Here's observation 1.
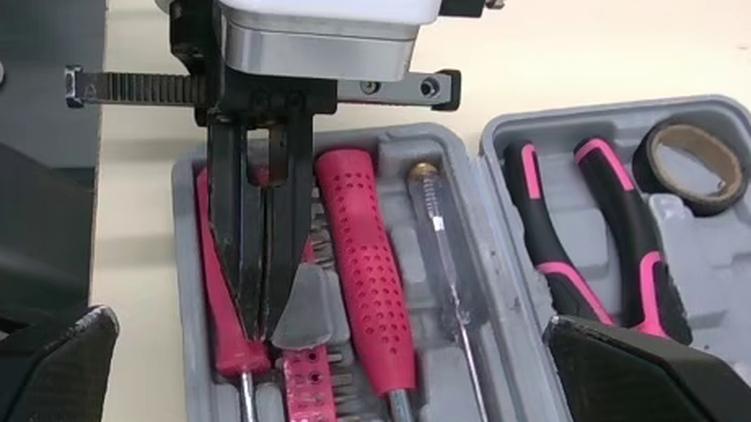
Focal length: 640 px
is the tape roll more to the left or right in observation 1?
Right.

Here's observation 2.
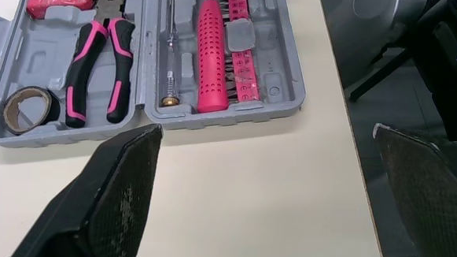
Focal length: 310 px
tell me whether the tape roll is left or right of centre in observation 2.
Left.

